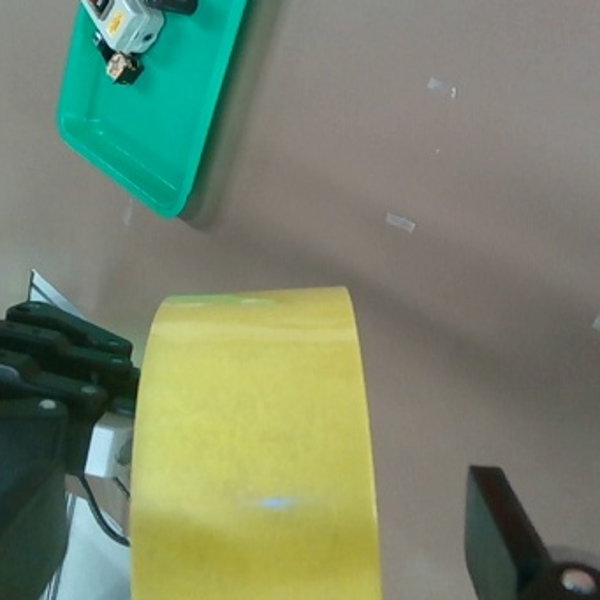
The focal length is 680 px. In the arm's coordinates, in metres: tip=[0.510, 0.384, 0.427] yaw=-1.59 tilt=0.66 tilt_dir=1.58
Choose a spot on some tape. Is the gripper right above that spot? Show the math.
Tape: at (252, 516)
Going straight down, the gripper lands at: (272, 481)
Offset right in the image: about 0.013 m, after correcting for the viewing angle (in raw pixels, the point is left of the landing spot)
Offset up in the image: about 0.005 m, after correcting for the viewing angle (in raw pixels, the point is below the landing spot)
Image right, in the arm's axes = (cos(yaw), sin(yaw)) = (cos(-1.59), sin(-1.59)) = (-0.019, -1.000)
Image up, in the arm's axes = (-sin(yaw), cos(yaw)) = (1.000, -0.019)
Move = offset right * image right + offset up * image up = 0.013 * (-0.019, -1.000) + 0.005 * (1.000, -0.019) = (0.005, -0.013) m
Goal = tip + move = (0.510, 0.384) + (0.005, -0.013) = (0.515, 0.371) m
Length of the move = sqrt(0.005^2 + (-0.013)^2) = 0.014 m
Lined up (within 0.02 m)? 0.014 < 0.02, so yes
